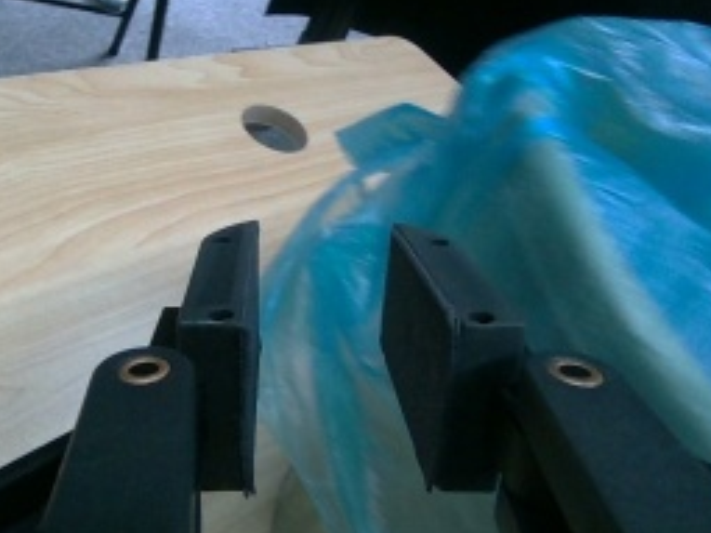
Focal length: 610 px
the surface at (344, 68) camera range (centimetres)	52.5
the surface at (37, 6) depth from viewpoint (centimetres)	136.2
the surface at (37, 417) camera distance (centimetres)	22.8
